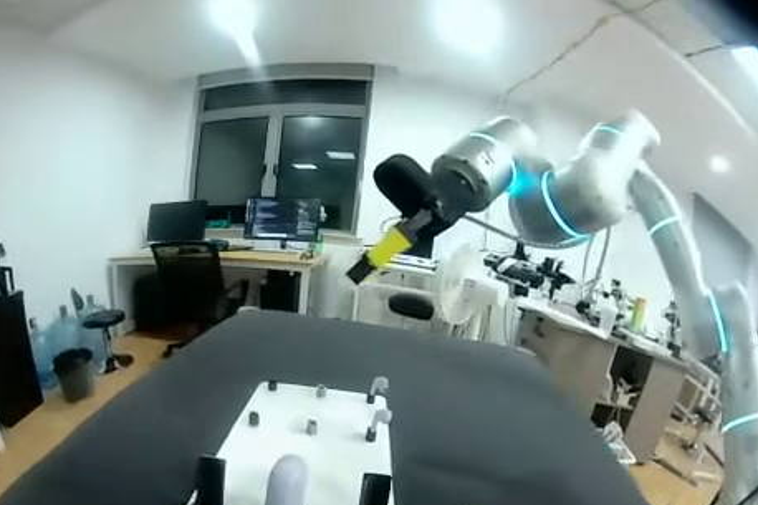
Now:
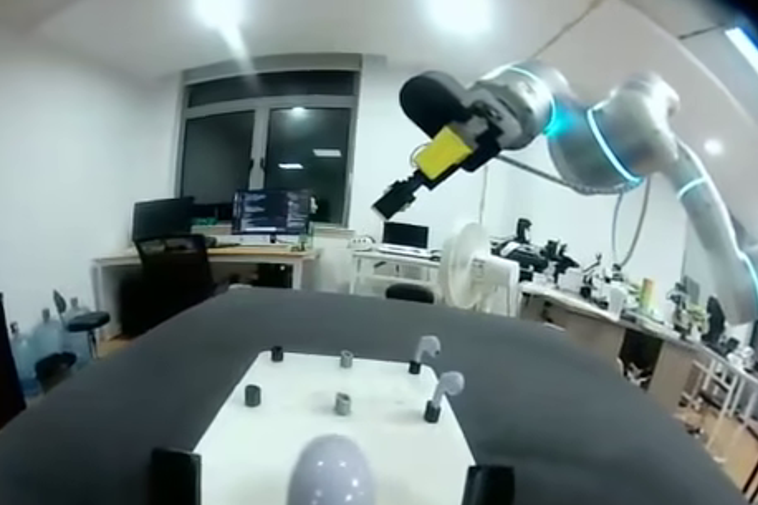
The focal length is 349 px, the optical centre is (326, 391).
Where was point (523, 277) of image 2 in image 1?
[519, 292]
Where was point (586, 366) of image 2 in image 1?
[537, 394]
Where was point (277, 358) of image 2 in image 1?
[272, 388]
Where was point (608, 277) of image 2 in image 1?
[606, 292]
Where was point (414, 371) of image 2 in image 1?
[370, 401]
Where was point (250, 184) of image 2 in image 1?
[263, 190]
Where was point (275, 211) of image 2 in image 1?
[286, 218]
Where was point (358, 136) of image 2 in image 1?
[368, 145]
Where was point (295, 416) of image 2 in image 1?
[281, 434]
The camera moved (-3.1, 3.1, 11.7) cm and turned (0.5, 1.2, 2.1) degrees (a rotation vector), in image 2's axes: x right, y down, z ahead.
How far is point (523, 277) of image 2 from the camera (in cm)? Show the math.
In image 1: (519, 292)
Lens distortion: too large to triangulate
Depth ≈ 149.5 cm
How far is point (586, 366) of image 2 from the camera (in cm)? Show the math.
In image 1: (537, 394)
Lens distortion: too large to triangulate
Depth ≈ 39.6 cm
